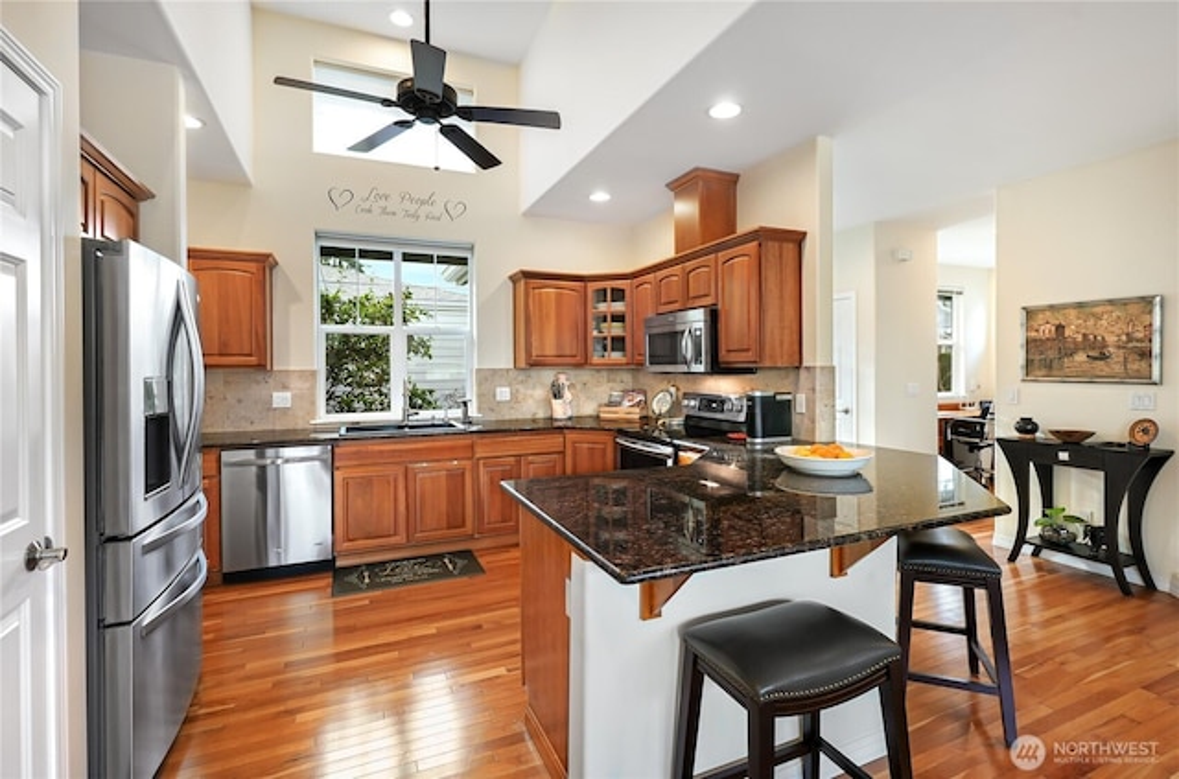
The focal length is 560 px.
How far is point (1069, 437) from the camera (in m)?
3.69
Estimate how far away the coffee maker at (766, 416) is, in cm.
338.1
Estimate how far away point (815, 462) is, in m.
2.19
